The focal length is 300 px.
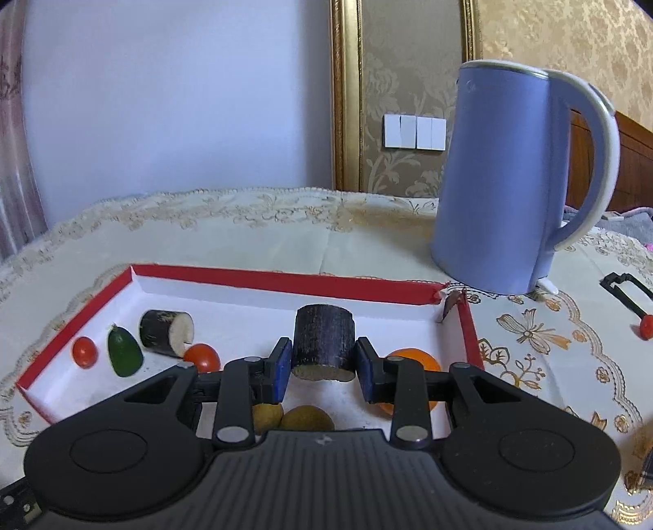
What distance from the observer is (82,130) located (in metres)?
0.742

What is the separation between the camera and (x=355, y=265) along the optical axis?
33.4cm

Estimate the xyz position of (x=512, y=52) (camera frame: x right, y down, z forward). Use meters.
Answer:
(0.584, -0.674, 0.615)

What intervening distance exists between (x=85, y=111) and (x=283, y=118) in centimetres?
73.3

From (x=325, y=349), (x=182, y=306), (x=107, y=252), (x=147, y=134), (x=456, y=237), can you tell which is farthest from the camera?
(x=147, y=134)

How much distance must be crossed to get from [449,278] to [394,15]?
720mm

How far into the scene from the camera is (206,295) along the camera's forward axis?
27.5cm

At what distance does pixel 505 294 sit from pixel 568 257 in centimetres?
18.5

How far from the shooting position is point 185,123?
30.74 inches

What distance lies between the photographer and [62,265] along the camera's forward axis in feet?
1.186

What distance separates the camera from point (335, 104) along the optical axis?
0.687 m

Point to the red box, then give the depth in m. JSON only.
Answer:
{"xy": [261, 278], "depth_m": 0.259}

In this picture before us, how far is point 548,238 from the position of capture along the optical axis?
239mm

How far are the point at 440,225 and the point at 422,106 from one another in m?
0.545

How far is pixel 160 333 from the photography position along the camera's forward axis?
0.197m

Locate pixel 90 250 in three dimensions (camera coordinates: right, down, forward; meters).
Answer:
(-0.385, -0.035, 0.399)

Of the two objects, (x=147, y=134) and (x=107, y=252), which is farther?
(x=147, y=134)

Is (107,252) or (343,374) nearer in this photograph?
(343,374)
